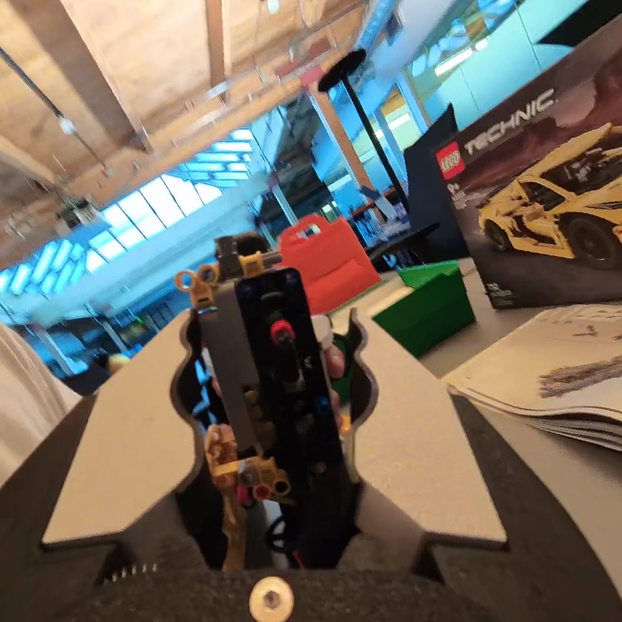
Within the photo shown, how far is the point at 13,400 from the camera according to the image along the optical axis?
27.4cm

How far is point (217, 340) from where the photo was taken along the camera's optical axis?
13.1 cm

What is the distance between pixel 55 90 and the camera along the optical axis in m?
3.434

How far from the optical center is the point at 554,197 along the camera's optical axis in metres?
0.468

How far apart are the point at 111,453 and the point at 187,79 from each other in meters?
5.317

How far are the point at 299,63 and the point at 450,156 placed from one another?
216.05 inches

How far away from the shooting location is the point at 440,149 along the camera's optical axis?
0.573m

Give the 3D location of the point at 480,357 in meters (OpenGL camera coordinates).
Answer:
(0.218, -0.067, -0.499)

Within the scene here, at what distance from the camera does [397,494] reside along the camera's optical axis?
2.58 inches

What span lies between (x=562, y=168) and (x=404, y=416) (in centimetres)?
47.5

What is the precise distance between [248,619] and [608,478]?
305 millimetres

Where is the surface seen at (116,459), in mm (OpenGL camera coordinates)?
(-40, -31, -68)

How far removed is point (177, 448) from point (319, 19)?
237.14 inches

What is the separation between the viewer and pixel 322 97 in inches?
207.53

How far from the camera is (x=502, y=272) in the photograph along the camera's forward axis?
0.569 m

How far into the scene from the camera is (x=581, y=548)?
0.196 ft

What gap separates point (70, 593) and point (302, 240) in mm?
1142

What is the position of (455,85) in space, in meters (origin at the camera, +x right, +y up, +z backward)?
(1.785, 2.803, -5.210)
